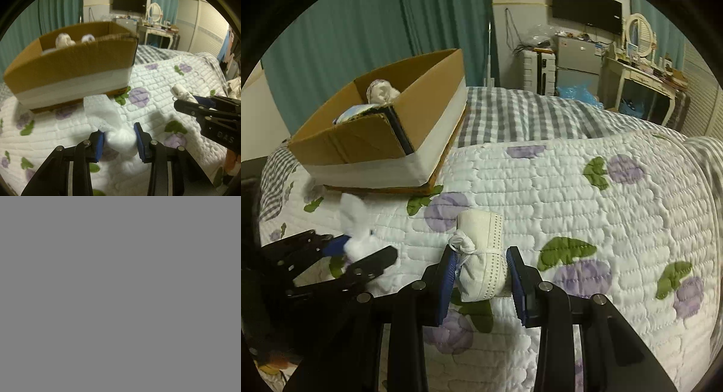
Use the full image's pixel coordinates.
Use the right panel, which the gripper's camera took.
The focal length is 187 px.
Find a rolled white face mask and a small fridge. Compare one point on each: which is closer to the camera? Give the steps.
Rolled white face mask: pixel (482, 256), depth ≈ 10.5 cm
Small fridge: pixel (579, 63), depth ≈ 101.4 cm
Compare the depths: 10.5 < 101.4
Closer: rolled white face mask
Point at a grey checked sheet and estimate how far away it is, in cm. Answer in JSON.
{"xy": [527, 115], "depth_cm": 25.2}
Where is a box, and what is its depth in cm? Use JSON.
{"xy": [385, 133], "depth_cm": 11.9}
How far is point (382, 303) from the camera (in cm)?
6.4
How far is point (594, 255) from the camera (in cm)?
12.4
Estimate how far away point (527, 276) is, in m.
0.085
